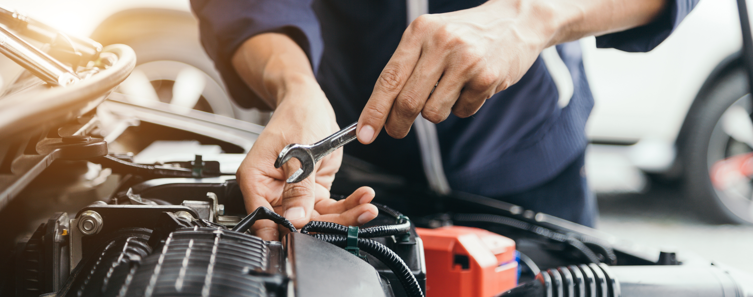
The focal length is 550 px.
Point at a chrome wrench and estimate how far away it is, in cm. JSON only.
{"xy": [314, 152], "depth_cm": 57.2}
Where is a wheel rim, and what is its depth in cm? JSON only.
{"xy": [176, 87], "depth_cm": 185.5}
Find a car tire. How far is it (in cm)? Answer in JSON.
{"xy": [171, 58], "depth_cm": 187.2}
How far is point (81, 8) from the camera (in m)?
1.74
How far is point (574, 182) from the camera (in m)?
0.93
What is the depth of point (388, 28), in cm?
85.8
